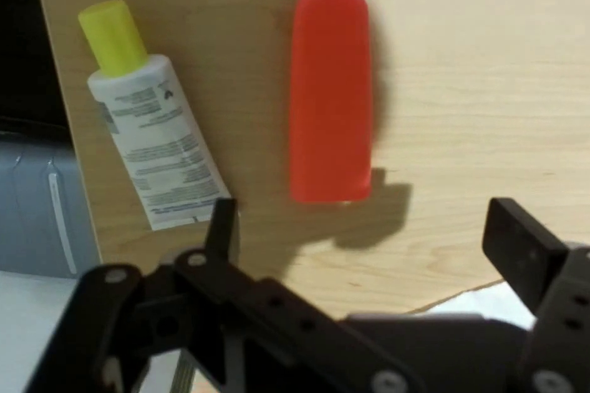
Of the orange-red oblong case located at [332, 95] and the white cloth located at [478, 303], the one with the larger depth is the white cloth.
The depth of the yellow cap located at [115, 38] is 0.20 meters.
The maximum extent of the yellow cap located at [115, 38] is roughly 0.03 meters.
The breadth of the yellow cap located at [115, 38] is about 0.02 meters.
